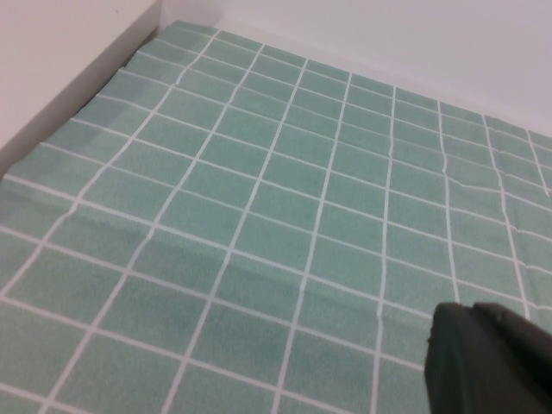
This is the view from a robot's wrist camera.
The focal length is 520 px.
How far does the camera sit from the white ledge at x=70, y=70? It may not be in the frame, in which case answer 'NOT_FOUND'. roughly 38.8 cm
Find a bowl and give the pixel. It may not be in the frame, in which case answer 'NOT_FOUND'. NOT_FOUND
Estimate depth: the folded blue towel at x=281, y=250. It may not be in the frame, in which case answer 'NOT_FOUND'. NOT_FOUND
Looking at this photo, what's the depth of the point at x=195, y=52? roughly 49.9 cm
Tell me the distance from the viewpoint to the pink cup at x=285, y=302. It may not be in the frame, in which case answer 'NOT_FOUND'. NOT_FOUND
